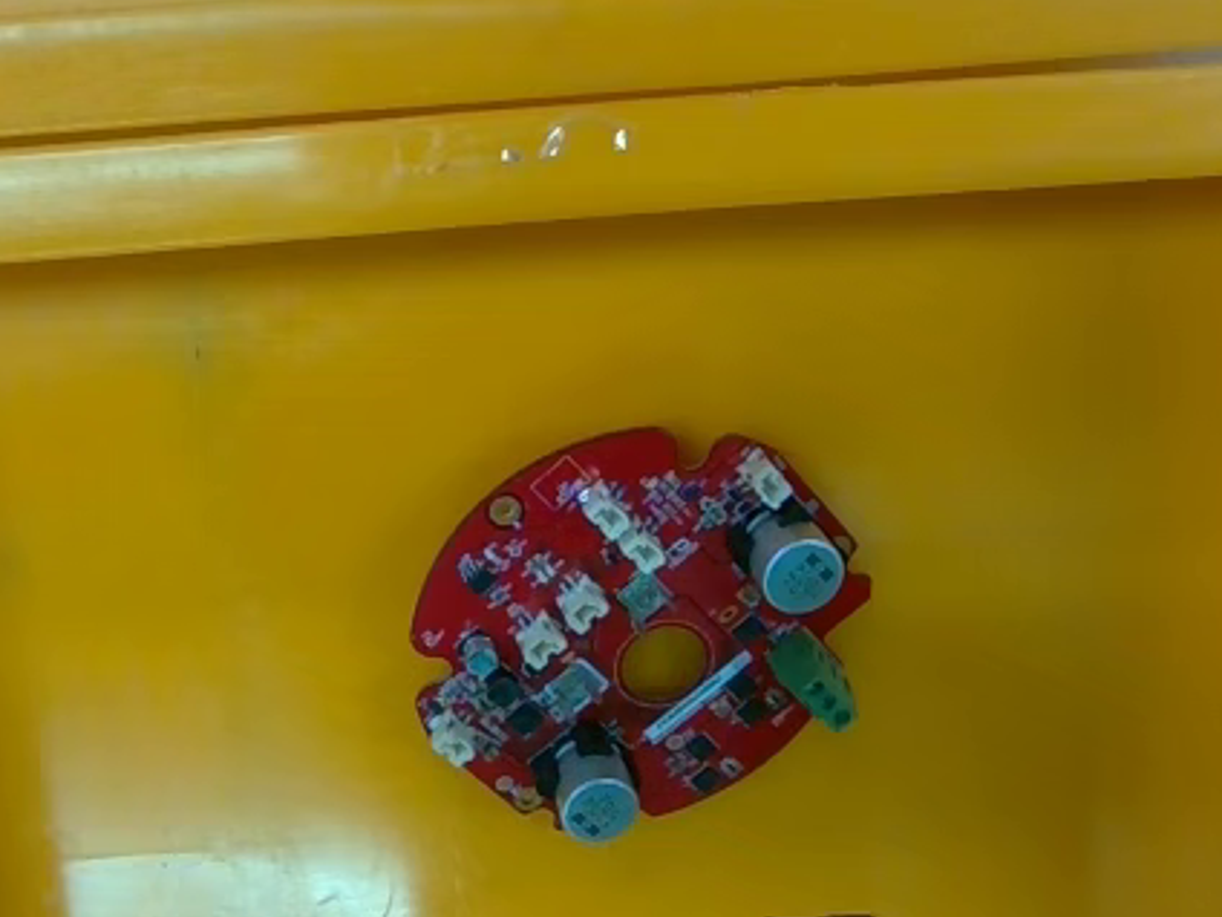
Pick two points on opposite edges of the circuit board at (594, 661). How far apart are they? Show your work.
Actual size ~ 9.1 cm
Endpoints: (478, 778), (788, 468)
Size in pixels = sqrt((788 - 478)**2 + (778 - 468)**2) = 438 px
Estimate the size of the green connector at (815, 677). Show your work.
Actual size ~ 2.2 cm
Endpoints: (778, 640), (855, 717)
Size in pixels = sqrt((855 - 778)**2 + (717 - 640)**2) = 109 px
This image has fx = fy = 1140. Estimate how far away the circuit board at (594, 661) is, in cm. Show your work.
Depth = focal length * actual size / size in pixels = 1140 * 9.1 / 438 = 23.7 cm
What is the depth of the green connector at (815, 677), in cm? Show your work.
Depth = focal length * actual size / size in pixels = 1140 * 2.2 / 109 = 23.0 cm
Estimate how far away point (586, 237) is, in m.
0.216
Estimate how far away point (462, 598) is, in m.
0.225
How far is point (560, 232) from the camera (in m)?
0.216
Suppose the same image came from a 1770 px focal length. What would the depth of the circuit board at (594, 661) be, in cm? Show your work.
Depth = focal length * actual size / size in pixels = 1770 * 9.1 / 438 = 36.8 cm
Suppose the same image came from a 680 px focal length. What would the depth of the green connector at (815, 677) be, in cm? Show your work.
Depth = focal length * actual size / size in pixels = 680 * 2.2 / 109 = 13.7 cm
